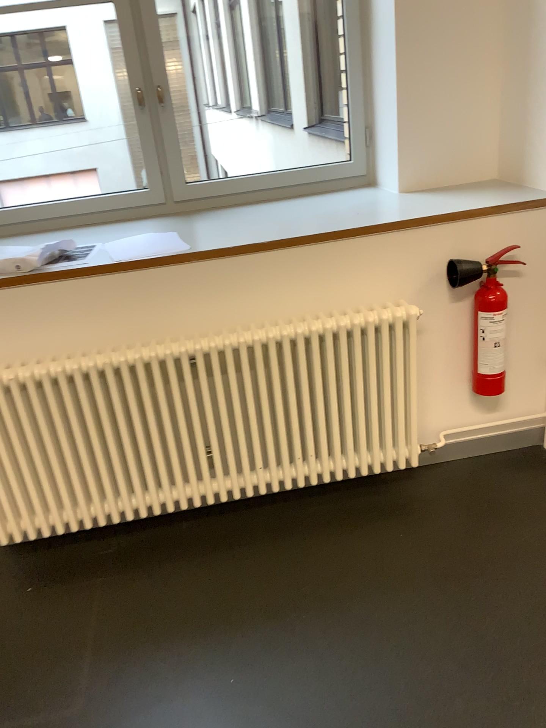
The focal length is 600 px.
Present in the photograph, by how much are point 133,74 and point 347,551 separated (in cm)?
193

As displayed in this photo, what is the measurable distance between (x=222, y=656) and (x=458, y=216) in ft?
5.02

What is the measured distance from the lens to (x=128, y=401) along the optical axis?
1.93m

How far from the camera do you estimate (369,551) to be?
1.96 metres

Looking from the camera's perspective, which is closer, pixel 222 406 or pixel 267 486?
pixel 222 406

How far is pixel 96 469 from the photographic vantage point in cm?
198

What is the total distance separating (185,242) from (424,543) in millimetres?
1271

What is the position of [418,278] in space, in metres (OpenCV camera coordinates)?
(0.50, -0.26, 2.06)

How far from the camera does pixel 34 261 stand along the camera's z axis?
191 centimetres

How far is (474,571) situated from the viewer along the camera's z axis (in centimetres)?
183

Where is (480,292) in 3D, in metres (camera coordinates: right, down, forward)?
(0.70, -0.21, 2.02)

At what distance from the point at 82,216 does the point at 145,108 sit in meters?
0.51

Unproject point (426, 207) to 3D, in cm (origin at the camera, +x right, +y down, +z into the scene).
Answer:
(54, -52, 212)

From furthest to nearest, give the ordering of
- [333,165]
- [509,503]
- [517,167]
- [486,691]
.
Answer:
[333,165]
[517,167]
[509,503]
[486,691]

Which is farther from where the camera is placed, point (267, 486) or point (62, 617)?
point (267, 486)

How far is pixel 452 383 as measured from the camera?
2238mm

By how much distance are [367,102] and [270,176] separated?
50 cm

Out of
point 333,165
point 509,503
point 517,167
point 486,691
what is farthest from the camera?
point 333,165

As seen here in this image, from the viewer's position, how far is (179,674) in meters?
1.62

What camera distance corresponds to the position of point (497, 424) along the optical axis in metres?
2.33

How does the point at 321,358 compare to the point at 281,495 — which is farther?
the point at 281,495

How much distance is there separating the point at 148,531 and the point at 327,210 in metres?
1.35

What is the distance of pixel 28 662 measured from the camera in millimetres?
1702
